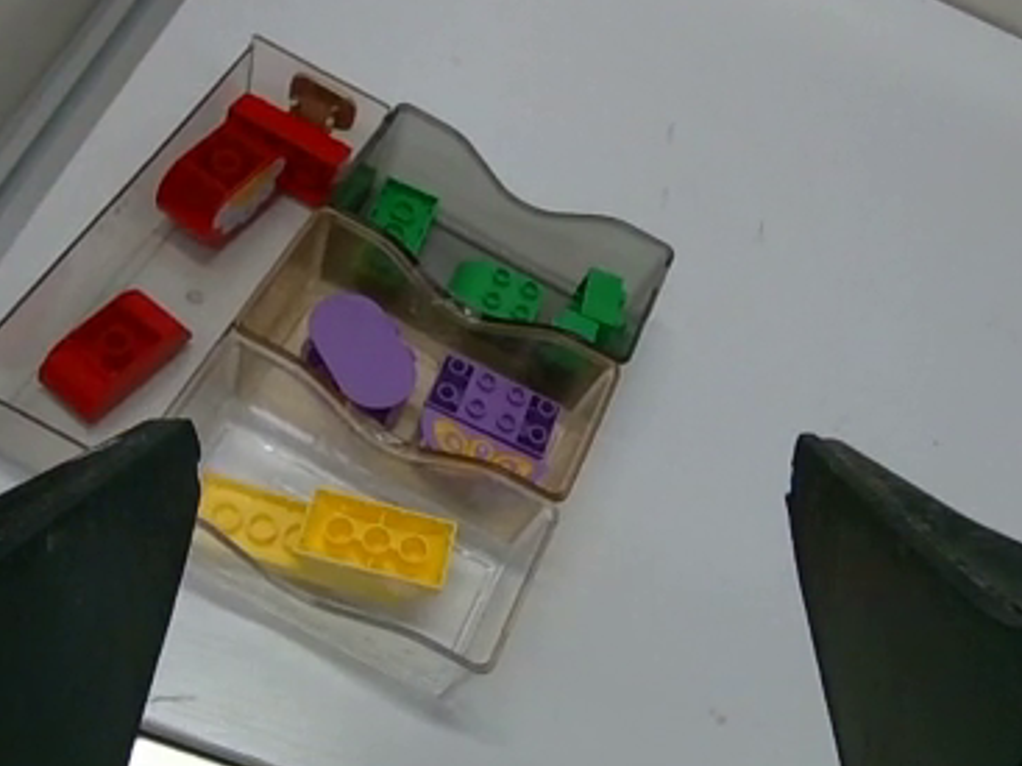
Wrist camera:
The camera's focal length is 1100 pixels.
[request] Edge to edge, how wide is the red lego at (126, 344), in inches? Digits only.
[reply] 1.5
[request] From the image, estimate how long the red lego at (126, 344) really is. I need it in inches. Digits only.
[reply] 2.3
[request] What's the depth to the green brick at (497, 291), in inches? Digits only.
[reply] 22.1
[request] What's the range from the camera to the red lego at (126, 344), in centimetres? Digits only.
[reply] 48.3
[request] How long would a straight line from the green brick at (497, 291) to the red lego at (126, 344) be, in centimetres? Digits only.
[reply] 18.2
